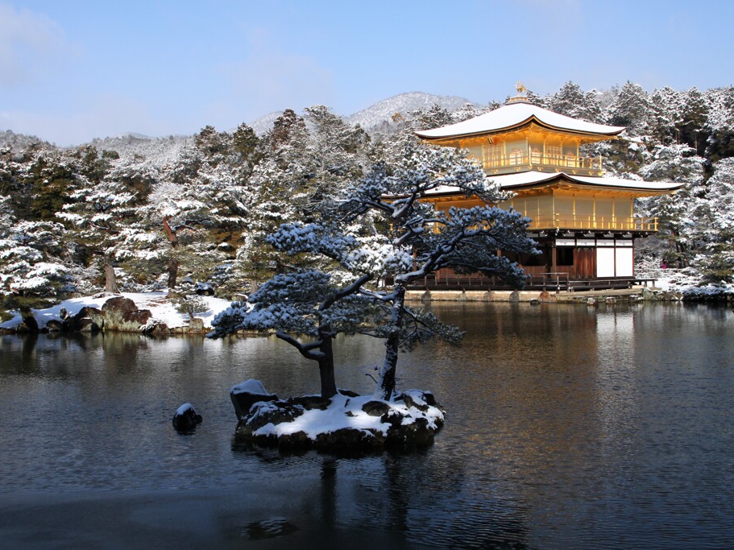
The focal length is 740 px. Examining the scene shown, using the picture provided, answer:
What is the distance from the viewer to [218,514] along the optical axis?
9.19m

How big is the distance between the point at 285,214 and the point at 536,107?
22748 mm

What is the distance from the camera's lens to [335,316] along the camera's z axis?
12400 millimetres

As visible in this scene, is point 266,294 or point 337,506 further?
point 266,294

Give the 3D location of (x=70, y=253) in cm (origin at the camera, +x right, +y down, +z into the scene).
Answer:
(-1446, -106, 3631)

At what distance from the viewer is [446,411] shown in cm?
1384

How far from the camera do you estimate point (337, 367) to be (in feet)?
61.9

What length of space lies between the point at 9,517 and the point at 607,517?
7331 mm

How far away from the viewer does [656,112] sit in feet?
209

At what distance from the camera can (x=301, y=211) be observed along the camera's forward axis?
3392 cm

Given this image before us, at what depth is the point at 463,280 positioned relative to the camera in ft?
132

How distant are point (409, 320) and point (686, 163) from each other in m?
40.3

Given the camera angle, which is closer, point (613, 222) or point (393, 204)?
point (393, 204)

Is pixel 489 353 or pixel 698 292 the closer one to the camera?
pixel 489 353

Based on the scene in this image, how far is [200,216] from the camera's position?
32455 mm

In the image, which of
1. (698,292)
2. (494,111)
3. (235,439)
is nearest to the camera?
(235,439)

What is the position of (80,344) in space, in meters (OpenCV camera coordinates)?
(-9.72, 2.35, 25.24)

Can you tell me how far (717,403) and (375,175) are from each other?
25.7ft

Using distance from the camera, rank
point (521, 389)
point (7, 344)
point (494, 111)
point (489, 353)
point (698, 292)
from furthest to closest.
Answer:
point (494, 111) > point (698, 292) > point (7, 344) > point (489, 353) > point (521, 389)

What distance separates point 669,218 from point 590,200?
6.99m

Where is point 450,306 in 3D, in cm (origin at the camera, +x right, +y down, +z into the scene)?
(408, 153, 3594)

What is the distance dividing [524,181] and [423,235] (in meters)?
26.4

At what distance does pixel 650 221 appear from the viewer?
42.2 metres
